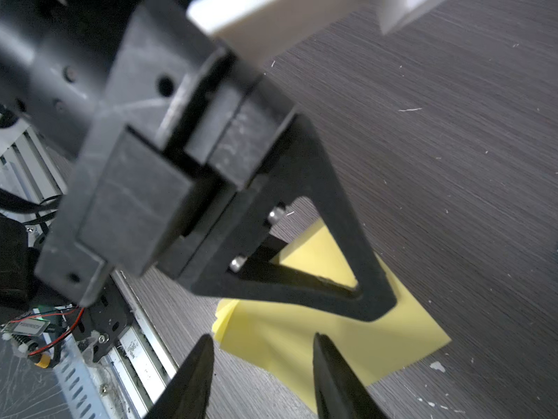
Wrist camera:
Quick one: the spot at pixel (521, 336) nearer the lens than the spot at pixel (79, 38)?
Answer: no
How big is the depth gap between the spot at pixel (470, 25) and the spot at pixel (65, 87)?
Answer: 0.223 metres
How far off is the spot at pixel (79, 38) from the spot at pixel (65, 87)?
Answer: 0.013 metres
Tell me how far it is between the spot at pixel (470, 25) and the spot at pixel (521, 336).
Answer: 0.306 metres
